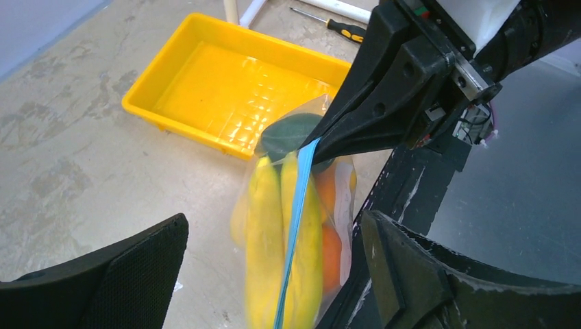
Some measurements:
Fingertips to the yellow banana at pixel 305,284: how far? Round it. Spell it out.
twelve centimetres
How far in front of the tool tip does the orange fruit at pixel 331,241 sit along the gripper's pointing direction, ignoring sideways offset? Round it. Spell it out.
five centimetres
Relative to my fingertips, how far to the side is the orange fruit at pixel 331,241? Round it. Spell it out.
right by four centimetres
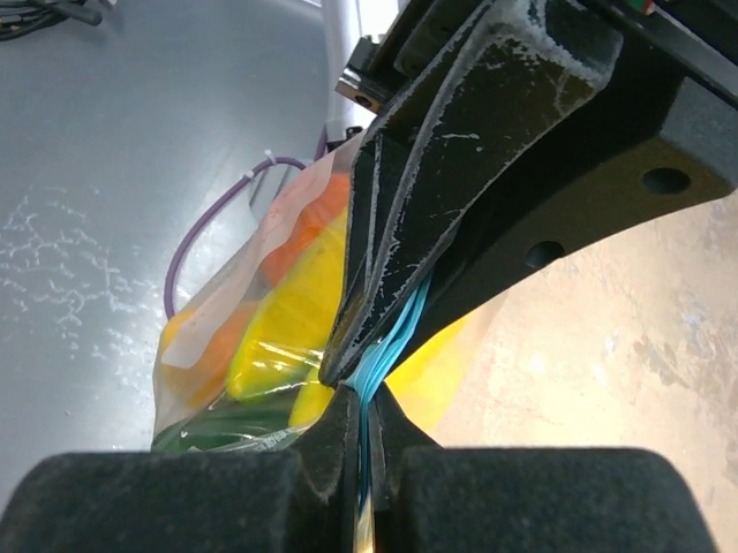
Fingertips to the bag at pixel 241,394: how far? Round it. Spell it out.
five centimetres
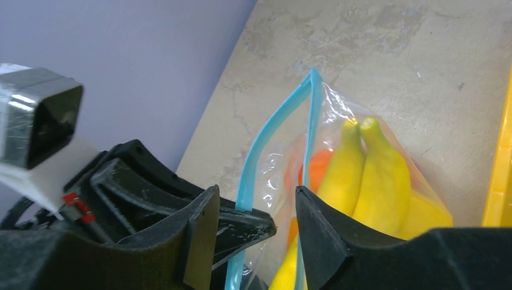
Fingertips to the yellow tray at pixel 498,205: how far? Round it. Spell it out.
twenty-three centimetres
